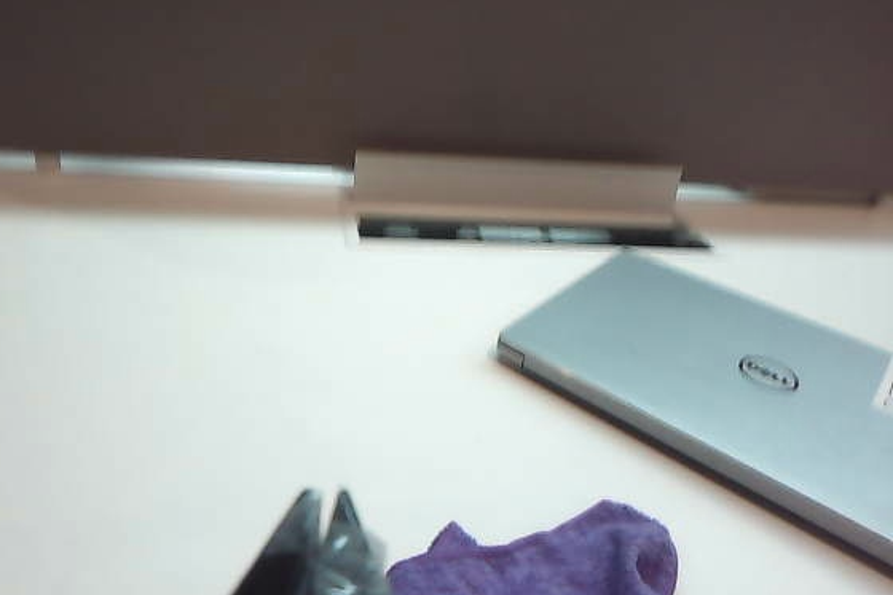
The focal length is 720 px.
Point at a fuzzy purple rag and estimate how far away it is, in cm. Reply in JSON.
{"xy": [611, 557], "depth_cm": 36.1}
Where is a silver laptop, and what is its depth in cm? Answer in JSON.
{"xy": [763, 394], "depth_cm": 50.9}
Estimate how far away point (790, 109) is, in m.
0.853
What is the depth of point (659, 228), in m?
0.825
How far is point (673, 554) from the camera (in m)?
0.370
